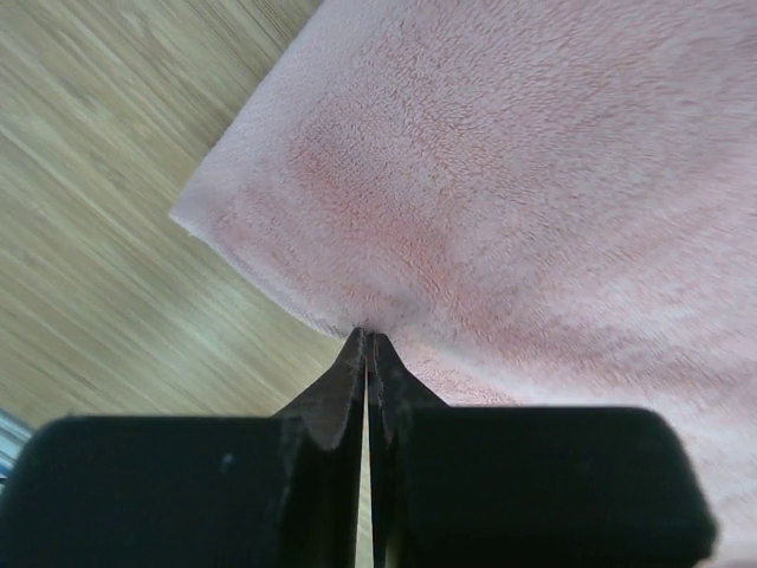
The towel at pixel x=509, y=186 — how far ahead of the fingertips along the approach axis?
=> Approx. 2.8 cm.
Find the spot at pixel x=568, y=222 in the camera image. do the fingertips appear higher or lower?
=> In the camera image, the fingertips appear lower than the spot at pixel x=568, y=222.
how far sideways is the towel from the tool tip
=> About 4.2 cm right.
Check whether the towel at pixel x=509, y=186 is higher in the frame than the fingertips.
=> Yes.
